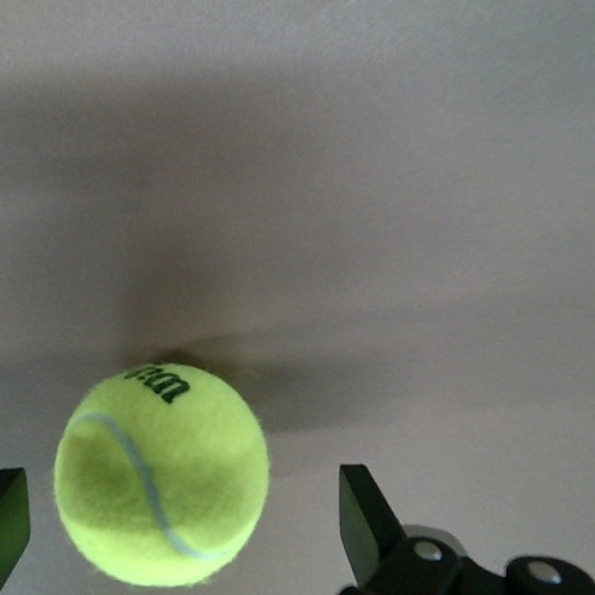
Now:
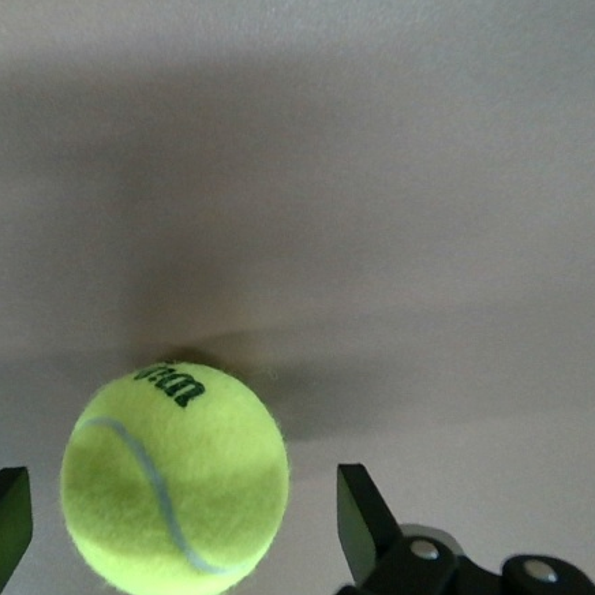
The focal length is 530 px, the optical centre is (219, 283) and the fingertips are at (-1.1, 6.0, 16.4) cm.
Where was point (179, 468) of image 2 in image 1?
[164, 459]
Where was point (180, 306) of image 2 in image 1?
[171, 310]
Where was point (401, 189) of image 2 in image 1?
[397, 196]
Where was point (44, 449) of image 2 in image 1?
[39, 448]
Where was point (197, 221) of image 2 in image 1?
[187, 230]
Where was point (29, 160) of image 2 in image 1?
[27, 174]
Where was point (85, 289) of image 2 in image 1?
[79, 295]
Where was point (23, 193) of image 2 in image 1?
[22, 204]
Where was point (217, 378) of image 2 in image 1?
[202, 377]
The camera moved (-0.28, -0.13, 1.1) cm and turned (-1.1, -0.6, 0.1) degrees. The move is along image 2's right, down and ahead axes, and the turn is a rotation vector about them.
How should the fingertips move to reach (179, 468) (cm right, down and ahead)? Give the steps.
In image 1: (164, 459)
Lens distortion: small
With the camera's turn undone = (164, 459) rotated by (1.1, 0.6, -0.1) degrees = (170, 448)
Disparity in y = 448 - 468 = -20 px
Pixels from centre = 448 - 283 = 165 px
Depth = (focal length * move down - pixels from centre * move ahead) / disparity = (530 * (-0.13) - 165 * 1.1) / (-20) = (-68.9 - 181.5) / (-20) = -250.4 / (-20) = 12.5 cm
Right of the camera = (x - centre x) * depth / focal length = (179 - 219) * 12.5 / 530 = -0.9 cm
Down from the camera = (y - centre y) * depth / focal length = (468 - 283) * 12.5 / 530 = 4.4 cm
Offset = (right, down, depth) - fingertips = (-0.9, 4.4, 12.5) - (-1.1, 6.0, 16.4) = (0.2, -1.6, -3.9) cm
Would closing now pinch that exact spot? no
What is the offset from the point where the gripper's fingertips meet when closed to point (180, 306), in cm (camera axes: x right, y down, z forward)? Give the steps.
In image 1: (171, 310)
Lens distortion: small
With the camera's turn undone = (171, 310) rotated by (1.1, 0.6, -0.1) degrees = (177, 300)
Disparity in y = 300 - 306 = -6 px, too small to triangulate
Depth ~ 16.4 cm
Right of the camera = (x - centre x) * depth / focal length = (180 - 219) * 16.4 / 530 = -1.2 cm
Down from the camera = (y - centre y) * depth / focal length = (306 - 283) * 16.4 / 530 = 0.7 cm
Offset = (right, down, depth) - fingertips = (-1.2, 0.7, 16.4) - (-1.1, 6.0, 16.4) = (-0.1, -5.3, 0.0) cm
Would closing now pinch that exact spot? no
